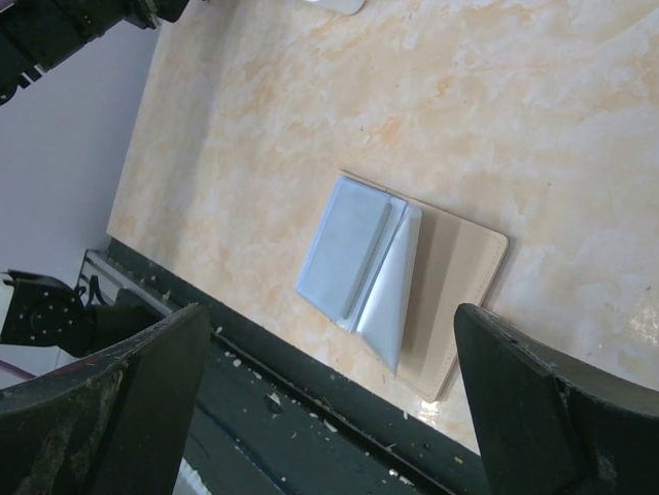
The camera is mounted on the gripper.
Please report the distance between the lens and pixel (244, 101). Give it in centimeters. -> The depth is 48.0 centimeters.
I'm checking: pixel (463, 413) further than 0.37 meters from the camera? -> No
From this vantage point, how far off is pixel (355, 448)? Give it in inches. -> 11.4 inches from the camera.
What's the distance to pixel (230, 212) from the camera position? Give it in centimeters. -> The depth is 45.8 centimeters.
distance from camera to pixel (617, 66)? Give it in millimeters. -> Estimated at 218 millimeters.
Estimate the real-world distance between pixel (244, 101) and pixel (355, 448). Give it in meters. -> Somewhere around 0.361 meters.
